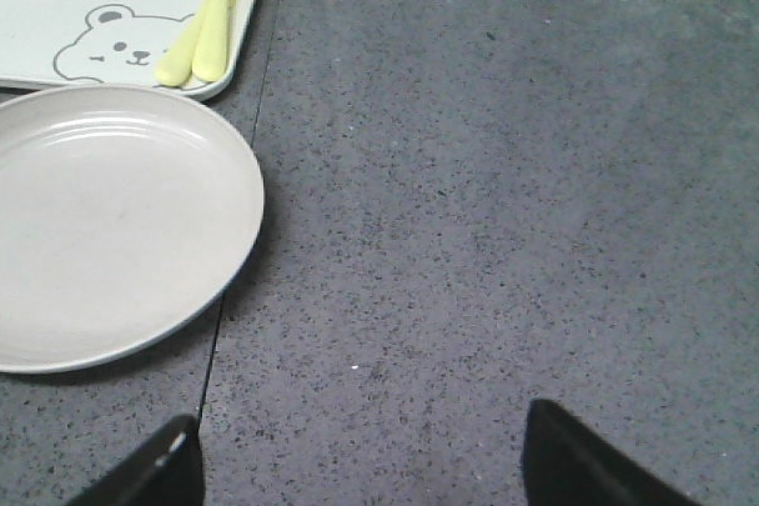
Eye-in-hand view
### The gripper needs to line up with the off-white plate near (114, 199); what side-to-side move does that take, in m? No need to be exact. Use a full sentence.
Measured sideways from the fingers, the position of the off-white plate near (114, 199) is 0.15 metres to the left.

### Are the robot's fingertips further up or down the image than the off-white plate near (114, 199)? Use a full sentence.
In the image, the robot's fingertips appear further down.

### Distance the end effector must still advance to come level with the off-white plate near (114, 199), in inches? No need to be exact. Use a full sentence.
Depth-wise, along the approach, the off-white plate near (114, 199) lies in front of the fingers by 10 inches.

